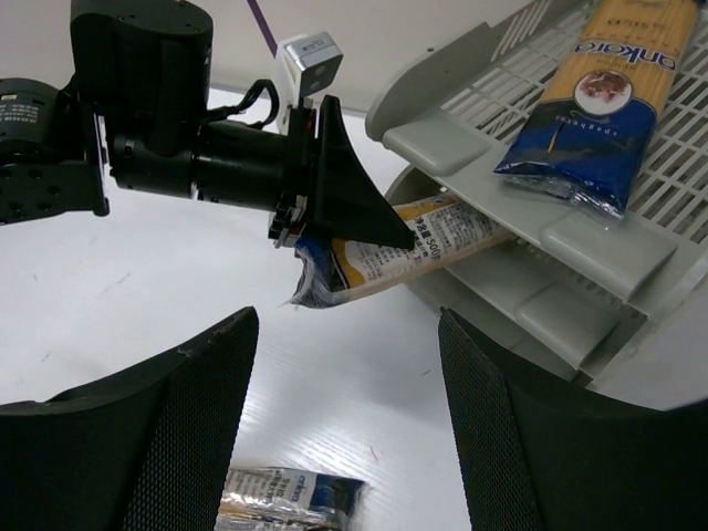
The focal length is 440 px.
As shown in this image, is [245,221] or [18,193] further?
[245,221]

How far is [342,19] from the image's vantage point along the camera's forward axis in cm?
62.4

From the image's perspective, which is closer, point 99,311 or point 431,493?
point 431,493

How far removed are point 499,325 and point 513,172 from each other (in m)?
0.224

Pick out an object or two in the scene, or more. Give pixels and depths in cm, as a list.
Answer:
- held packet [420, 256]: 32.1 cm
- shelf [597, 249]: 25.2 cm

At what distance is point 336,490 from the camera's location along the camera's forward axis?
39.1cm

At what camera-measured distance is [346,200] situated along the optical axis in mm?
300

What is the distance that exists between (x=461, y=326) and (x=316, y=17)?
0.649 m

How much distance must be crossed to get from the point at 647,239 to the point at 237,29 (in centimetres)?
72.0

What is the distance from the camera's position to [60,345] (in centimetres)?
54.7

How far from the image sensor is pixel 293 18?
660 millimetres

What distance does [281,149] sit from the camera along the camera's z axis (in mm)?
288

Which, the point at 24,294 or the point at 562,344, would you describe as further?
the point at 24,294

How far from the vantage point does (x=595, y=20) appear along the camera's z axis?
0.373m

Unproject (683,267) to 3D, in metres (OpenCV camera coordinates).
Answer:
(0.181, 0.003, 0.243)

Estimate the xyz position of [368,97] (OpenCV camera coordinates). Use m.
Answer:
(0.009, -0.274, 0.723)

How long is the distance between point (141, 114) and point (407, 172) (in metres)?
0.244

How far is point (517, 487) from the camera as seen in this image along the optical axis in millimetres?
75
